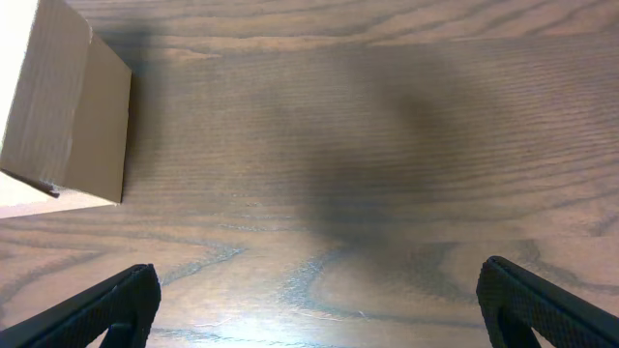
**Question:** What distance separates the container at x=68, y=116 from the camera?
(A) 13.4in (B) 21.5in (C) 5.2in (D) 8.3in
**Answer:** D

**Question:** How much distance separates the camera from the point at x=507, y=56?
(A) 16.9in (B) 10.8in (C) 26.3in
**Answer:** B

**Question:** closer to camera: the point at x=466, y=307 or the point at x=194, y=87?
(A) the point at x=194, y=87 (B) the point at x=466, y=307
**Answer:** B

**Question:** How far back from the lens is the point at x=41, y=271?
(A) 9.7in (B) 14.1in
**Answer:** A

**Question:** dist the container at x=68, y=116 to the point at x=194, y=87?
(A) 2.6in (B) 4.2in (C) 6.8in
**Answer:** B

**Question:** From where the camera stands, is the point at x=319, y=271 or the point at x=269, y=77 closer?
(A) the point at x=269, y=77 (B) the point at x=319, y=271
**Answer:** B

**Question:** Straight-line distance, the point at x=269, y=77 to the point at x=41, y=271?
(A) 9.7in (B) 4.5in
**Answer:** A

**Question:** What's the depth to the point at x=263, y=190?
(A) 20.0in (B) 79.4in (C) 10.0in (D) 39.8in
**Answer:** C

